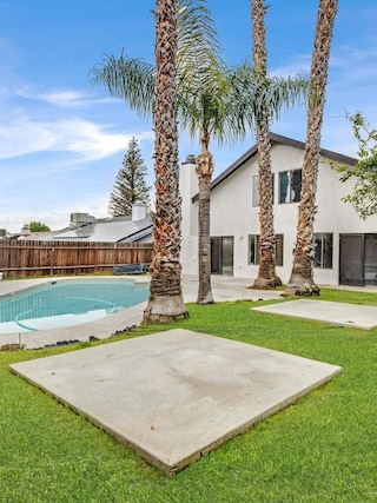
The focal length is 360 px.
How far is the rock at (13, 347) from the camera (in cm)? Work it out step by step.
Edge pixels: (0, 347), (23, 346)
True size ≈ 34.9 cm
Size in the image = √((23 - 0)² + (347 - 346)²) = 23 px
Distance from the camera = focal length · true size / size in the image = 360 · 34.9 / 23 = 546.3 cm
